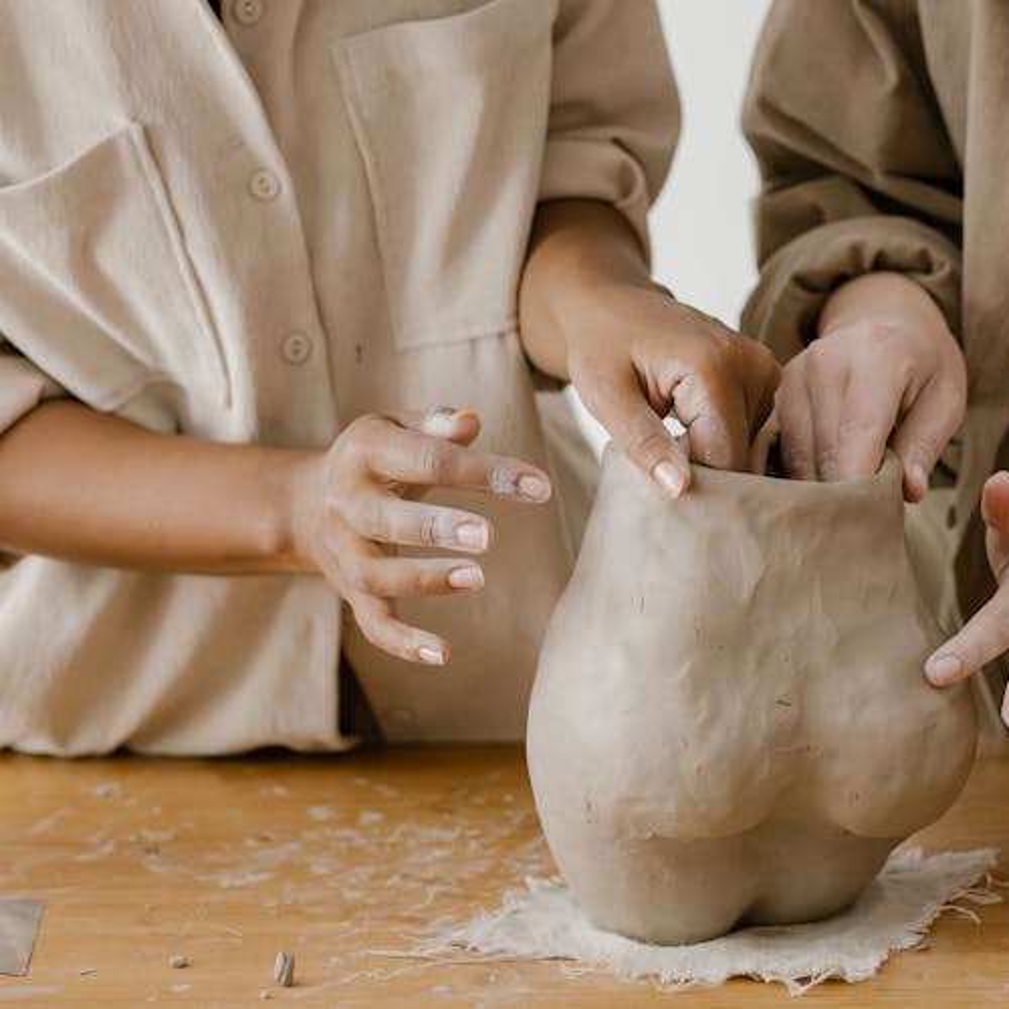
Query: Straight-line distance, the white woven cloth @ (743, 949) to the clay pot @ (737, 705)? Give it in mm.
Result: 120 millimetres
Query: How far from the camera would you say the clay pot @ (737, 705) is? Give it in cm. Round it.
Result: 131 centimetres
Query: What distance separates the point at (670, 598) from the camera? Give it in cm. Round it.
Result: 131 centimetres
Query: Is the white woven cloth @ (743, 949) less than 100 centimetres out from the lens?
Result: No
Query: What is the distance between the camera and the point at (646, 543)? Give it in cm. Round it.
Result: 132 centimetres
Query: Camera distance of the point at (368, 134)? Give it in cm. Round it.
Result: 151 centimetres
